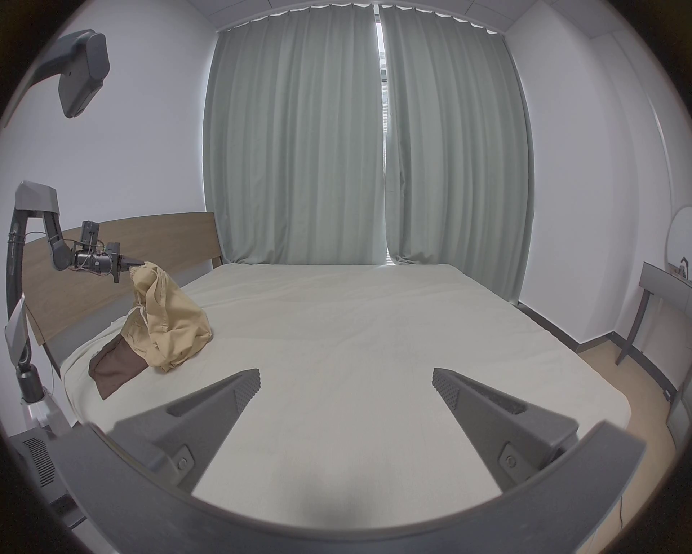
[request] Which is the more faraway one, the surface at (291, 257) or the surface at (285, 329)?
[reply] Farther: the surface at (291, 257)
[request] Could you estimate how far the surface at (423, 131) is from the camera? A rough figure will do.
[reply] The camera is 1075 millimeters from the surface at (423, 131).
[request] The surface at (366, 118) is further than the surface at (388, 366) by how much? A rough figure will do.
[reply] 658 millimeters behind.
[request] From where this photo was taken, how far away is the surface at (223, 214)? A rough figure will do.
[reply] That's 1382 millimeters.
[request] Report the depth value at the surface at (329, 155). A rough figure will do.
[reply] Depth: 1213 millimeters.
